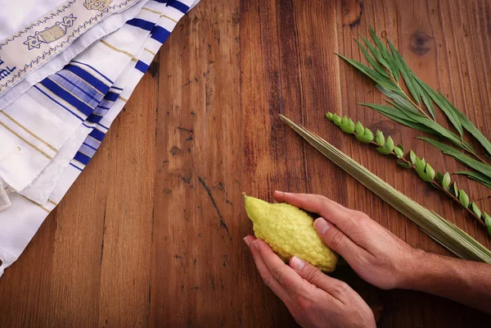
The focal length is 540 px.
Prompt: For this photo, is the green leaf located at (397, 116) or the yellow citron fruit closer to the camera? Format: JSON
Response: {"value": "yellow citron fruit"}

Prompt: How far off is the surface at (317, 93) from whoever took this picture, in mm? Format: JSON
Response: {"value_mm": 697}

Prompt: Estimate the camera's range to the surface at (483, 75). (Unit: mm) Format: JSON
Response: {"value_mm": 691}

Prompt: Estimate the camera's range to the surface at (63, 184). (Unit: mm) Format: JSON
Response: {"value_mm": 660}

